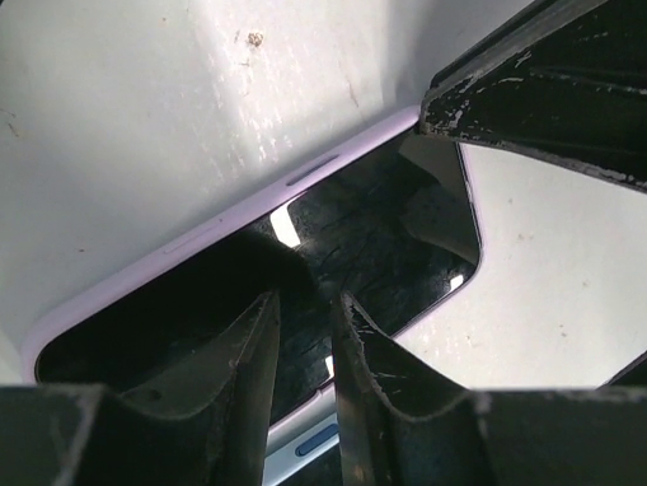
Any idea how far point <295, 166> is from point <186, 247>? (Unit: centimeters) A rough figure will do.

about 4 cm

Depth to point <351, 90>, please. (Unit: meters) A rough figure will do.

about 0.16 m

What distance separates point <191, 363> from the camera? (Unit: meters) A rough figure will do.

about 0.09 m

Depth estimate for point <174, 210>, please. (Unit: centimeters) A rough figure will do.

about 14 cm

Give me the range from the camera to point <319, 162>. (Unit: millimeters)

about 157 mm

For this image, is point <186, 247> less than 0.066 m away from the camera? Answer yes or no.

no

